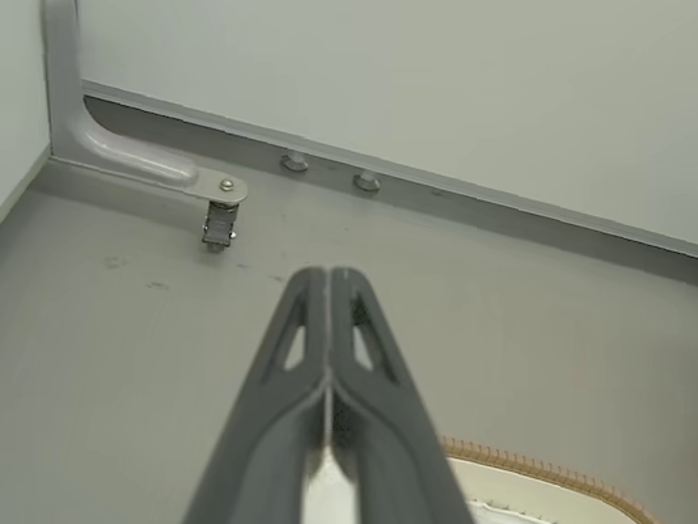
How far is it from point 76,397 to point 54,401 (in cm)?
1.9

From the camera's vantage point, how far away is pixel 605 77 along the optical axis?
2.357 ft

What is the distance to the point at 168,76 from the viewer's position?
73.8 cm

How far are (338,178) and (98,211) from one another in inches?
12.98

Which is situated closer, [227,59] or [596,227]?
[227,59]

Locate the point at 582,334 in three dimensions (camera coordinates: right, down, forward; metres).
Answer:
(0.289, 0.088, 0.804)

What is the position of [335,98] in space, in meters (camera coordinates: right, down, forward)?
(-0.014, -0.196, 0.752)

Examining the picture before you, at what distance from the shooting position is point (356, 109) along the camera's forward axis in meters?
0.761

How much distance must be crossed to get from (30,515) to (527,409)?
0.491 metres

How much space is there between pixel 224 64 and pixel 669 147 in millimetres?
537

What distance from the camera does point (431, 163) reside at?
2.648 ft

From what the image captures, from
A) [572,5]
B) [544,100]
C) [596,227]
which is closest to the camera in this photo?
[572,5]

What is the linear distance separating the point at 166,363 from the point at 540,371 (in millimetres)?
416

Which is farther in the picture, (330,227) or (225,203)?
(330,227)

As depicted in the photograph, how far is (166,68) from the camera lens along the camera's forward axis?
0.731m

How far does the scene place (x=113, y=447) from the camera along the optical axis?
0.539m

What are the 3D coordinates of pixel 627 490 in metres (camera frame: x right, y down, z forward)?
(0.283, 0.230, 0.659)

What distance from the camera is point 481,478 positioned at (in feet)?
1.528

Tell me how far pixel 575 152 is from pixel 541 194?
0.070 metres

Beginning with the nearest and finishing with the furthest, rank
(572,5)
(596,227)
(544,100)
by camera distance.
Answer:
(572,5) < (544,100) < (596,227)

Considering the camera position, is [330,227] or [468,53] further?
[330,227]

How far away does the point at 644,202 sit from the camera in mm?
832

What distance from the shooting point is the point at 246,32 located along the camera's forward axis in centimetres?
69.8
